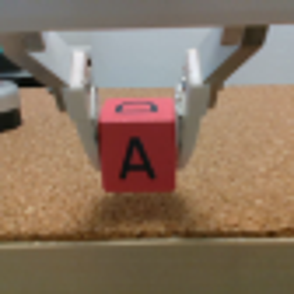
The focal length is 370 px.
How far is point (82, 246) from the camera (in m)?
0.164
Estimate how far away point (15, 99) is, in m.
0.329
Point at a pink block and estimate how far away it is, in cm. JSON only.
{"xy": [138, 138], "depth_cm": 17.2}
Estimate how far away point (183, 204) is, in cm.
18.6
